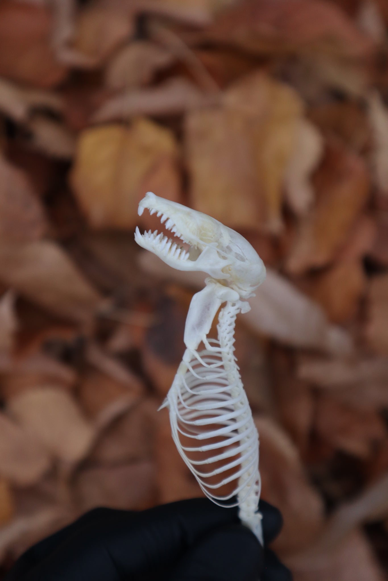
Find the true width of the rib cage. 0.024 metres
Camera distance of the dried brown leaf at x=243, y=153? 0.354 metres
Tell me: the rib cage or the orange leaf at x=330, y=210, which is nearer the camera? The rib cage
how long the rib cage in real life 0.069 metres
Can you estimate how long the skull with open jaw at x=202, y=246 is? 0.040 metres
What is the direct line distance between the rib cage at x=218, y=422 and the orange leaf at x=330, y=210? 0.178 metres
